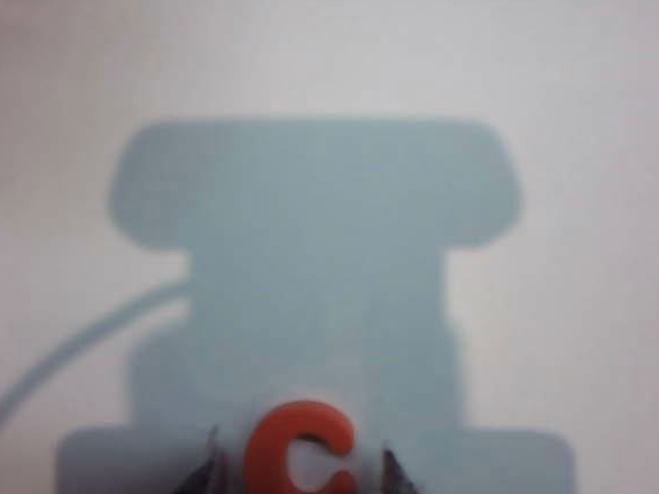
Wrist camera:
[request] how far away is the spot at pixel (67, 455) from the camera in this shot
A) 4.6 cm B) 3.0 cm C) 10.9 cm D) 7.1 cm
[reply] C) 10.9 cm
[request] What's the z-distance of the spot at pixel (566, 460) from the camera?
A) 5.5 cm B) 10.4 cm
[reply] B) 10.4 cm
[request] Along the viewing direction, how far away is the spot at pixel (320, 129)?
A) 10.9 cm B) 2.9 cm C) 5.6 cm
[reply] A) 10.9 cm
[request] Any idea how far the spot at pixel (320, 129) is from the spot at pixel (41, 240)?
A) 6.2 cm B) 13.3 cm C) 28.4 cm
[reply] A) 6.2 cm
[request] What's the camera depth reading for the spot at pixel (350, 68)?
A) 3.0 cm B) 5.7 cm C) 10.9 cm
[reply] C) 10.9 cm
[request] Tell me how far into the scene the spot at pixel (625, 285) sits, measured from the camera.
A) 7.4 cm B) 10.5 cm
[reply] B) 10.5 cm
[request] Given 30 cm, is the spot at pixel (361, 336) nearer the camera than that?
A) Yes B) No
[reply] A) Yes
